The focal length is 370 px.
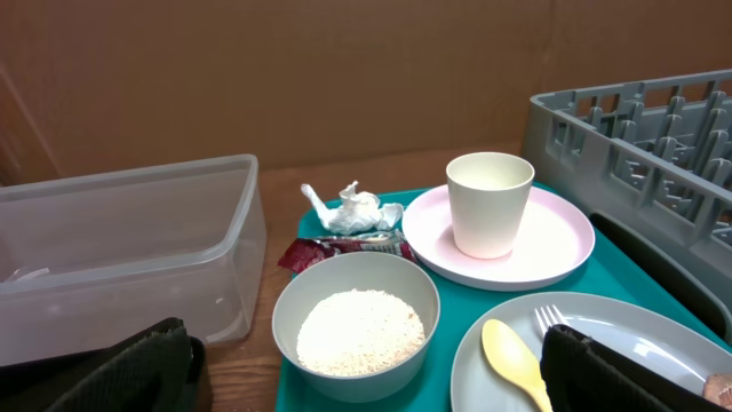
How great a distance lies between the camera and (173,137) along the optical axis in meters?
0.588

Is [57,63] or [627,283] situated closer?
[627,283]

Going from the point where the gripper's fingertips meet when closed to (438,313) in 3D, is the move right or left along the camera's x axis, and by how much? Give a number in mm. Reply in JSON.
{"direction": "right", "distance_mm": 50}

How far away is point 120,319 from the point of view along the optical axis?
273 mm

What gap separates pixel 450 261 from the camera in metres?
0.360

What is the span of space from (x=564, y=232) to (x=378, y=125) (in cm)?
32.9

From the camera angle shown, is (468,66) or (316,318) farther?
(468,66)

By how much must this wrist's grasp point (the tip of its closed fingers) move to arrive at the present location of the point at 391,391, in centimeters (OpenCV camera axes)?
(1.7, 8.7, 14.6)

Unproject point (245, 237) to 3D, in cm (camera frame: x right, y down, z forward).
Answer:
(-10.1, 2.5, 30.7)

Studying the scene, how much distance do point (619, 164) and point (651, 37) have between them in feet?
1.235

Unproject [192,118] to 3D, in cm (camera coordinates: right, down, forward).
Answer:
(-27.1, -13.8, 57.5)

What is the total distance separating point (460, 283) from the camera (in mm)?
331

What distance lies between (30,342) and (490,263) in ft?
1.249

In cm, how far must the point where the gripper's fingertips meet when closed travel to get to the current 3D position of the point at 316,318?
21.5

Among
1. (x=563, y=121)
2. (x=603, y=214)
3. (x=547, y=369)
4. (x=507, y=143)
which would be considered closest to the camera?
(x=547, y=369)

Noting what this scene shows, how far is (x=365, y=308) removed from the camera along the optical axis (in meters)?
0.305

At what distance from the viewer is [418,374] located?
0.264 meters

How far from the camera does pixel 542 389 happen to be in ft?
0.771

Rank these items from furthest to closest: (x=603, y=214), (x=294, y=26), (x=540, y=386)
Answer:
(x=294, y=26)
(x=603, y=214)
(x=540, y=386)

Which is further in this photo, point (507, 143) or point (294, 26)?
point (507, 143)

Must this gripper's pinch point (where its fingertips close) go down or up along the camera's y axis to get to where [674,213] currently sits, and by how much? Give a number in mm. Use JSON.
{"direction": "up", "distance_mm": 29}

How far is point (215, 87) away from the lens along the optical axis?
21.91 inches

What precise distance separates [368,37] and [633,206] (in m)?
0.399

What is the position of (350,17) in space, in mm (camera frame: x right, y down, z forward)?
(-24, -267, 523)

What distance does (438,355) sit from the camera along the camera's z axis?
0.276 metres

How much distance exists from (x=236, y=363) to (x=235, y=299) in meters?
0.052

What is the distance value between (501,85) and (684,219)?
36.6 cm
